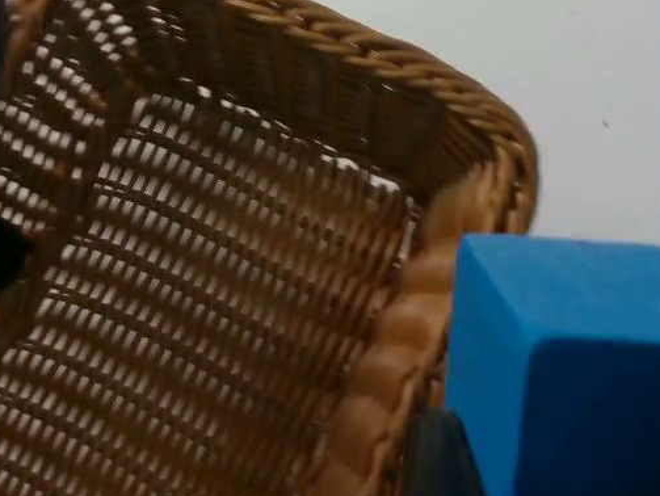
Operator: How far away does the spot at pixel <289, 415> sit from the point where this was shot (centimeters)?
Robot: 36.7 cm
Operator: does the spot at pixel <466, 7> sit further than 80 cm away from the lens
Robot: no
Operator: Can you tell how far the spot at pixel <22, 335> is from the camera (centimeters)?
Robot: 39.1 cm
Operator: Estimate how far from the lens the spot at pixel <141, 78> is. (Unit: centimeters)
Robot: 40.3 cm
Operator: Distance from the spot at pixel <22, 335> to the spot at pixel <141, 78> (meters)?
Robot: 0.140 m
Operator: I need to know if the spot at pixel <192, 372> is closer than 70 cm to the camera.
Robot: yes
